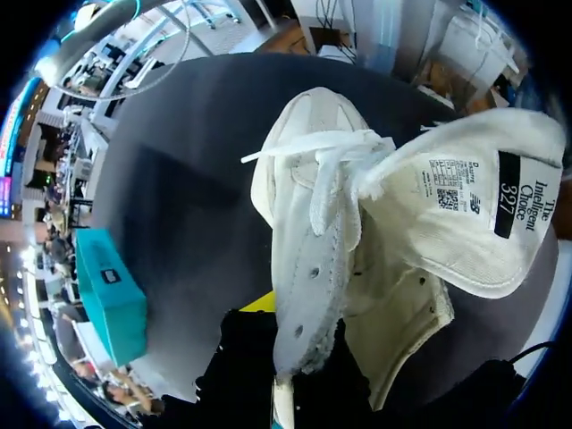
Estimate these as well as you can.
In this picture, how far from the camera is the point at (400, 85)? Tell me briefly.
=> Somewhere near 0.209 metres.
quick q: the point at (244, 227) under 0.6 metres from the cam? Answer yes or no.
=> yes
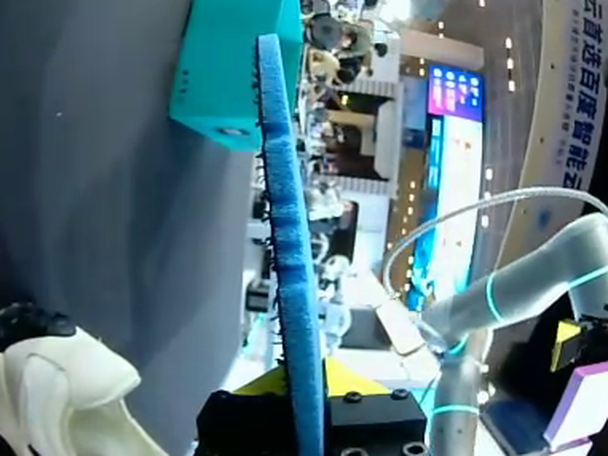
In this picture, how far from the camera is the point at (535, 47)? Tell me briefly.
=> Somewhere near 4.780 metres.
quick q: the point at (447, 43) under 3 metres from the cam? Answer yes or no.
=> no
